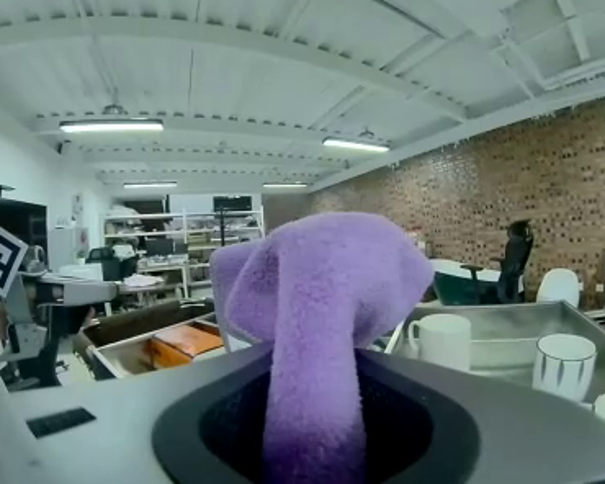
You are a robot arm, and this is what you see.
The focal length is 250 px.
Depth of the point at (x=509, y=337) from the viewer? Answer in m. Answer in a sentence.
The point at (x=509, y=337) is at a depth of 0.391 meters.
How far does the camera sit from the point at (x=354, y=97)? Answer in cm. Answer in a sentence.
Looking through the camera, the point at (x=354, y=97) is about 269.0 centimeters away.
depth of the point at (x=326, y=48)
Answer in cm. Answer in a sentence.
From the lens, the point at (x=326, y=48) is about 185.5 centimeters away.
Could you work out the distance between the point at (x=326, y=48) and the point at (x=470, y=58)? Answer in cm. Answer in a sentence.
From the point at (x=326, y=48) to the point at (x=470, y=58) it is 150.0 centimeters.
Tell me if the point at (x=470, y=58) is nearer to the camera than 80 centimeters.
no
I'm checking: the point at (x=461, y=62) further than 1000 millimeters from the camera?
yes
